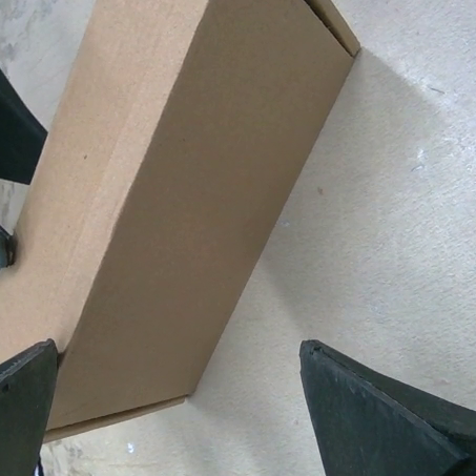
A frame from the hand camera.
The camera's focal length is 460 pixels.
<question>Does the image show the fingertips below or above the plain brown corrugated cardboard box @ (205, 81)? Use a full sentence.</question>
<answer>In the image, the fingertips are below the plain brown corrugated cardboard box @ (205, 81).</answer>
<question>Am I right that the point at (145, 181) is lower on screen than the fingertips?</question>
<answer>No.</answer>
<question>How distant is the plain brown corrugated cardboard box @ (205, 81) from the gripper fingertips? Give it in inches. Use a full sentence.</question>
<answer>Distance from the claw tips to the plain brown corrugated cardboard box @ (205, 81) is estimated at 3.2 in.</answer>
